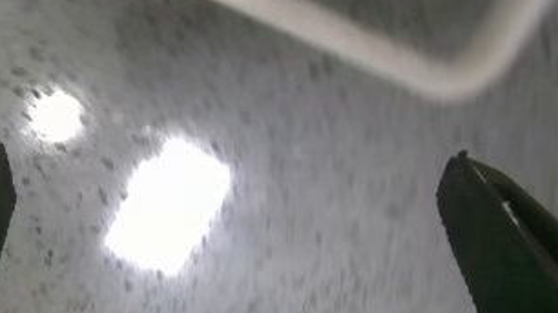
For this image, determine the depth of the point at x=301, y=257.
22.7 centimeters
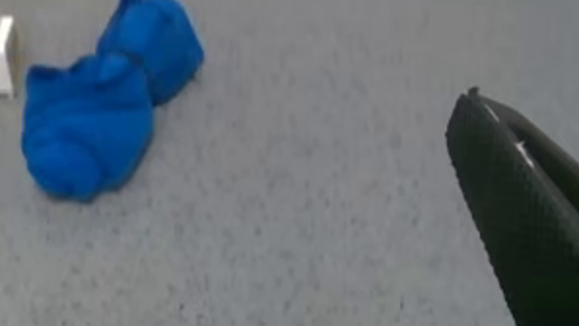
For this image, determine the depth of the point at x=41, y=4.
49.4 centimeters
